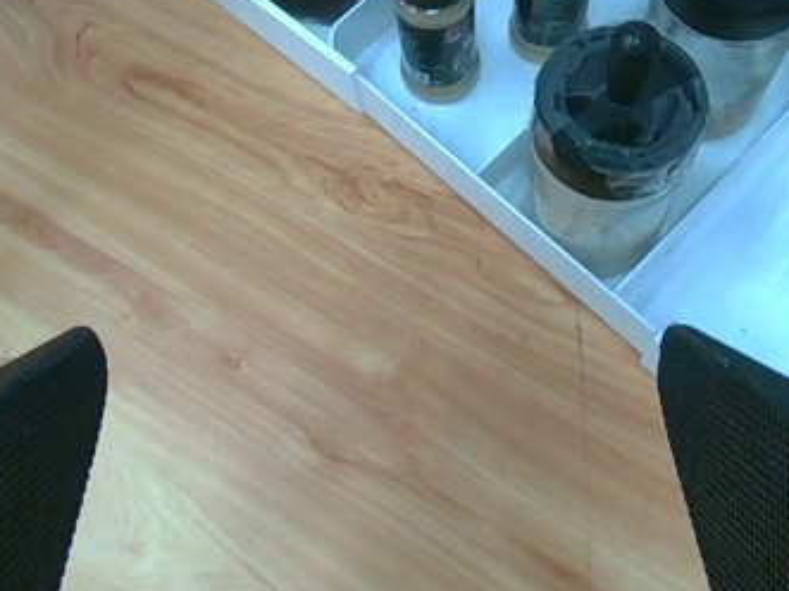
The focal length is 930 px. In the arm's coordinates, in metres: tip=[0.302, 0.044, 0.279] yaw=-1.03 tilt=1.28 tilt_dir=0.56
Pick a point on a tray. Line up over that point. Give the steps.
Tray: pixel (783, 234)
Going straight down, the gripper lands at: (436, 527)
Error right in the picture ~ 0.160 m
Error up in the picture ~ 0.125 m
Picture right, in the arm's axes = (cos(yaw), sin(yaw)) = (cos(-1.03), sin(-1.03)) = (0.515, -0.857)
Picture up, in the arm's axes = (-sin(yaw), cos(yaw)) = (0.857, 0.515)
Move = error right * picture right + error up * picture up = 0.160 * (0.515, -0.857) + 0.125 * (0.857, 0.515) = (0.190, -0.073) m
Goal = tip + move = (0.302, 0.044) + (0.190, -0.073) = (0.492, -0.029) m
Length of the move = sqrt(0.190**2 + (-0.073)**2) = 0.204 m
Already lined up (within 0.02 m)? 0.204 >= 0.02, so no
